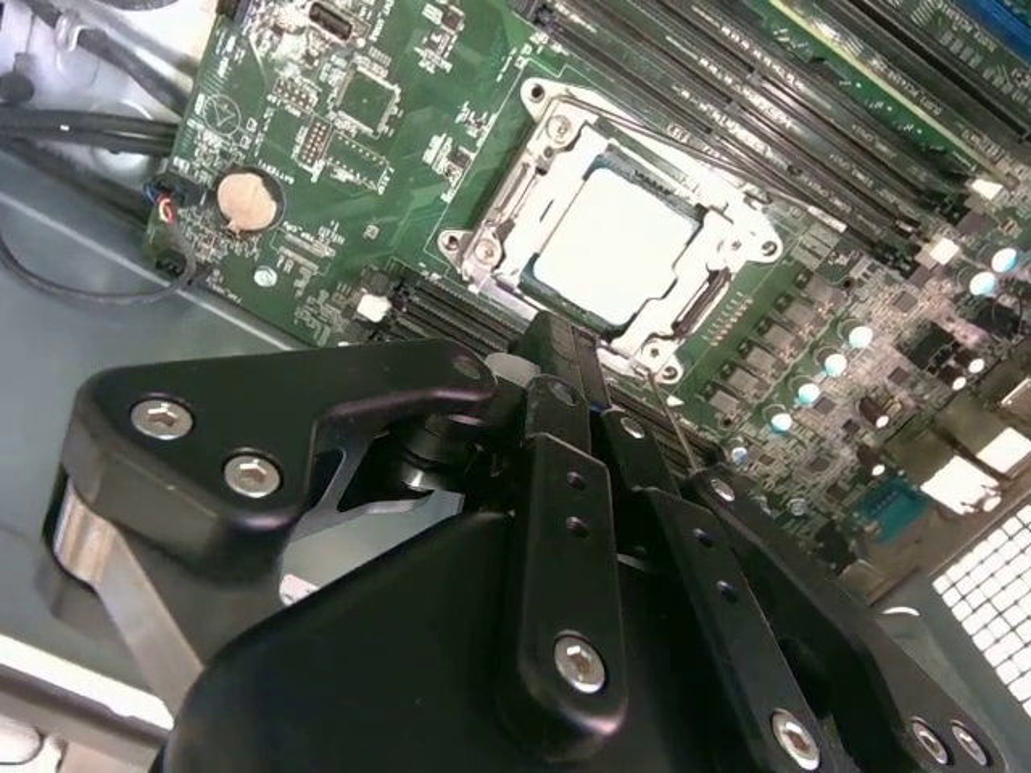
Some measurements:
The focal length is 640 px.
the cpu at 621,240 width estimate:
4.4 cm
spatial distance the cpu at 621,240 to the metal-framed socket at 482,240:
4.7 cm
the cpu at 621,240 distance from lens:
21.5 cm
